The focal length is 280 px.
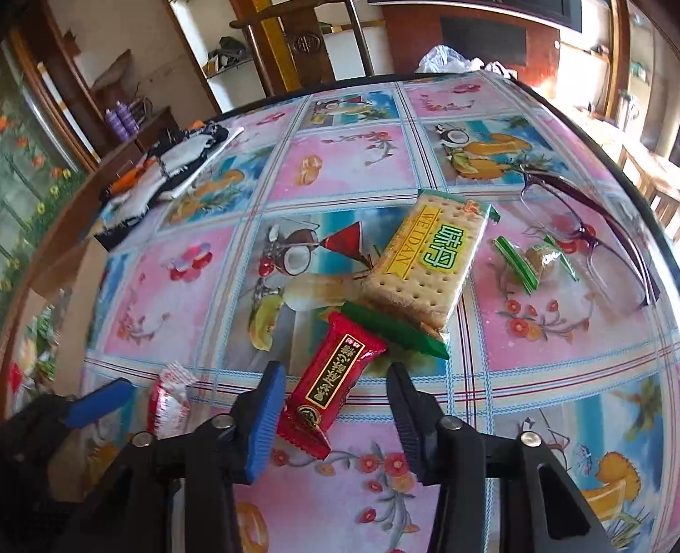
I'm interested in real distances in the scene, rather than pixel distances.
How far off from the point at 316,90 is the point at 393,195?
0.36 m

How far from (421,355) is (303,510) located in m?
0.10

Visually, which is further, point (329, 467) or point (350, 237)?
point (350, 237)

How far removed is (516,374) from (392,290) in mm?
79

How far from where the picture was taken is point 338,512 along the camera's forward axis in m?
0.10

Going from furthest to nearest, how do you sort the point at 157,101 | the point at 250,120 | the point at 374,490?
the point at 157,101 > the point at 250,120 > the point at 374,490

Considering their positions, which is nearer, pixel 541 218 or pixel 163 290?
pixel 541 218

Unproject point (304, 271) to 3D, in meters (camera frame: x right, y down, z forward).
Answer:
(-0.023, -0.003, 0.180)

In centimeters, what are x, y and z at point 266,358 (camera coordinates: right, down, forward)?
(-4.1, 4.6, 14.9)

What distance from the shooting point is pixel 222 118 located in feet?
1.48

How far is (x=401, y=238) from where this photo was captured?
15.5 cm

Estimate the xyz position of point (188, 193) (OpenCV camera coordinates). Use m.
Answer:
(-0.183, -0.104, 0.295)

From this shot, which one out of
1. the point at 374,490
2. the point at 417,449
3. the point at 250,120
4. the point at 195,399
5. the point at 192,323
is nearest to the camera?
the point at 417,449

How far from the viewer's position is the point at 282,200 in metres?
0.23

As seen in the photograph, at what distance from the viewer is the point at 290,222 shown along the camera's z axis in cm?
21.0

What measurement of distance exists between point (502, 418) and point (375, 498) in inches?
2.79

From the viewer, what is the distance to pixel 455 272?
0.441 feet

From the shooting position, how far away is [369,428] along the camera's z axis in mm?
118

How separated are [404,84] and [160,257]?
42.4 centimetres

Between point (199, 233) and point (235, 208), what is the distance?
1.60 inches

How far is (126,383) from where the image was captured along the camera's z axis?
15.1 cm

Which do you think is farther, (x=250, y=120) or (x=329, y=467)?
(x=250, y=120)

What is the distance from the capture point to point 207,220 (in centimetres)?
24.3
